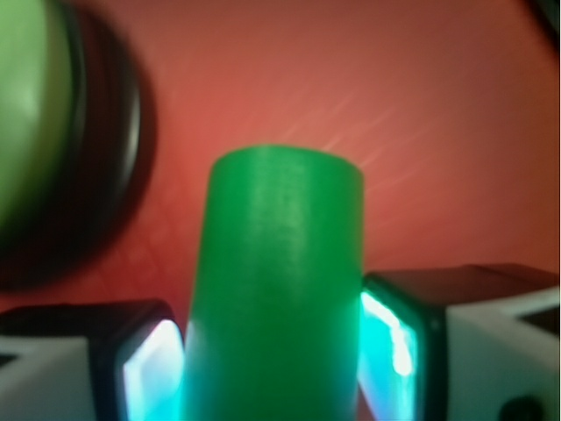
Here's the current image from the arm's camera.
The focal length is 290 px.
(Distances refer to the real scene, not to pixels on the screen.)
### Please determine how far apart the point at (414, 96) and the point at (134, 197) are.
approximately 0.091 metres

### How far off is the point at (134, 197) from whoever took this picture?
approximately 0.085 metres

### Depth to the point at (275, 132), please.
approximately 0.087 metres

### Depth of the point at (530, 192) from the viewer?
approximately 0.084 metres

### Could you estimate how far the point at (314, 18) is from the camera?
approximately 0.090 metres

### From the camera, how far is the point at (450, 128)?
approximately 0.086 metres

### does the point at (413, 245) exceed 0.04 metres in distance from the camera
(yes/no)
yes

